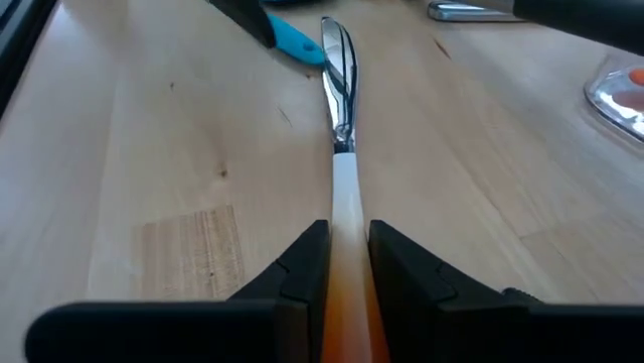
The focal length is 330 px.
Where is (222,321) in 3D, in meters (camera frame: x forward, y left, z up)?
(0.033, 0.010, -0.014)

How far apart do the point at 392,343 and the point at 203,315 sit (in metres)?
0.06

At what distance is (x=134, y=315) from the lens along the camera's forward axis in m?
0.03

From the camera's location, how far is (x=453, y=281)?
0.216ft

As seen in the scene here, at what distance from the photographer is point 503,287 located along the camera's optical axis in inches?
4.69

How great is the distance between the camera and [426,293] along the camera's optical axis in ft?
0.21

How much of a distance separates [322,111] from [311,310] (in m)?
0.11

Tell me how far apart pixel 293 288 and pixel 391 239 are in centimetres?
3.6

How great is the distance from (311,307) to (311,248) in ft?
0.07

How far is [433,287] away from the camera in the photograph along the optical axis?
6.4 cm

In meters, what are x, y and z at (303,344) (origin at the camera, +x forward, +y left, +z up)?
(0.055, 0.003, -0.027)

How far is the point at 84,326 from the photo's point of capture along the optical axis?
33mm

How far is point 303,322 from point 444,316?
0.02m

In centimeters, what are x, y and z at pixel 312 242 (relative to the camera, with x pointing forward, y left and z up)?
(8.5, 0.2, -1.6)

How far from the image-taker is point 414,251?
81 mm

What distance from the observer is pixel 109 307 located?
34 mm

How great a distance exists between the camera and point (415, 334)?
6.9 cm

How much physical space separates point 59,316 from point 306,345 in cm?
3.9
